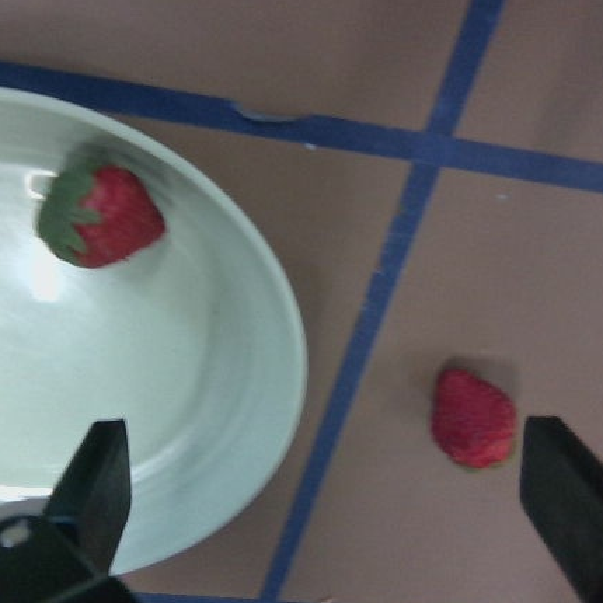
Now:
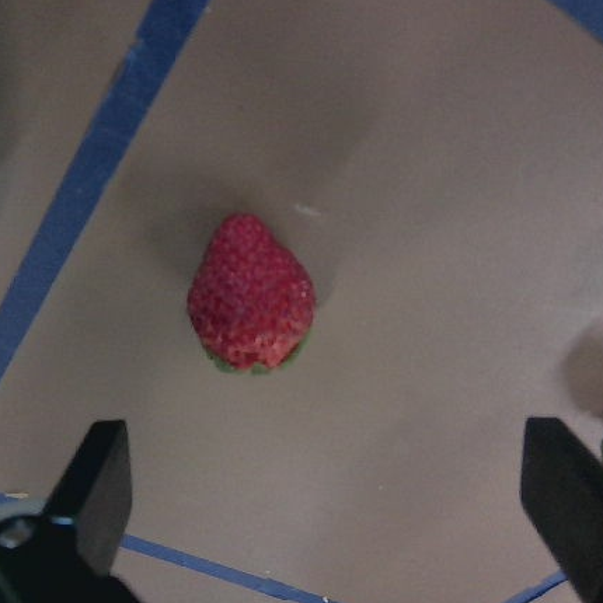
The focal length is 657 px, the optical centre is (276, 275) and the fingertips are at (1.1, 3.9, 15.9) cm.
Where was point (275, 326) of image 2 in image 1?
[498, 436]
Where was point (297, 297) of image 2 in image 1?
[507, 413]
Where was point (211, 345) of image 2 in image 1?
[459, 459]
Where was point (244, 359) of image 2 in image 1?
[485, 462]
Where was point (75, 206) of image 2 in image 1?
[343, 398]
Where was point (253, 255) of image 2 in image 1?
[470, 396]
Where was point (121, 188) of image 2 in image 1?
[369, 380]
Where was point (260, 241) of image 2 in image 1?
[470, 385]
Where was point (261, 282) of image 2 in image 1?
[481, 412]
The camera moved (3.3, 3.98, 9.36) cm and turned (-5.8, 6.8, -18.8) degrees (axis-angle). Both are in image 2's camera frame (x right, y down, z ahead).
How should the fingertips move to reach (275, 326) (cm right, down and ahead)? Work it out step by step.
Match in image 1: (498, 436)
Lens distortion: small
Corrected for the turn = (498, 436) rotated by (5.8, -6.8, 18.8) degrees = (362, 412)
Parallax in x = 362 - 275 = 87 px
Pixels from centre = 362 - 276 = 86 px
Depth = (focal length * move right - pixels from centre * move ahead) / parallax = (657 * 3.3 - 86 * 9.36) / 87 = (2168.1 - 804.96) / 87 = 1363.14 / 87 = 15.7 cm
Right of the camera = (x - centre x) * depth / focal length = (275 - 276) * 15.7 / 657 = 0.0 cm
Down from the camera = (y - centre y) * depth / focal length = (326 - 275) * 15.7 / 657 = 1.2 cm
Offset = (right, down, depth) - fingertips = (0.0, 1.2, 15.7) - (1.1, 3.9, 15.9) = (-1.1, -2.7, -0.2) cm
Would the fingertips close on that exact spot? no
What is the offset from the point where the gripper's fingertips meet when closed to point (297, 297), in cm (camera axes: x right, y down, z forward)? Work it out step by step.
Match in image 1: (507, 413)
Lens distortion: small
Corrected for the turn = (507, 413) rotated by (5.8, -6.8, 18.8) degrees = (377, 394)
Parallax in y = 394 - 297 = 97 px
Pixels from centre = 394 - 275 = 119 px
Depth = (focal length * move down - pixels from centre * move ahead) / parallax = (657 * 3.98 - 119 * 9.36) / 97 = (2614.86 - 1113.84) / 97 = 1501.02 / 97 = 15.5 cm
Right of the camera = (x - centre x) * depth / focal length = (297 - 276) * 15.5 / 657 = 0.5 cm
Down from the camera = (y - centre y) * depth / focal length = (297 - 275) * 15.5 / 657 = 0.5 cm
Offset = (right, down, depth) - fingertips = (0.5, 0.5, 15.5) - (1.1, 3.9, 15.9) = (-0.6, -3.4, -0.4) cm
Would the fingertips close on that exact spot? no
